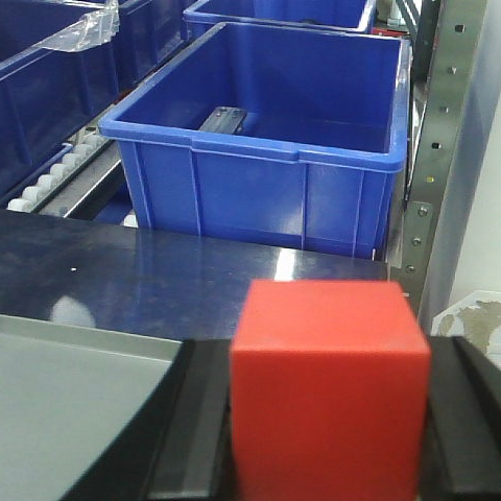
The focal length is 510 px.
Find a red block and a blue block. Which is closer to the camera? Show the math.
Red block: at (330, 355), depth ≈ 8.1 cm
Blue block: at (303, 180), depth ≈ 59.9 cm
Compare the depths: 8.1 < 59.9
Answer: red block
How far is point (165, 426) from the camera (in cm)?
8.3
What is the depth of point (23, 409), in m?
0.405
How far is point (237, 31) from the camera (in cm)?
95.7
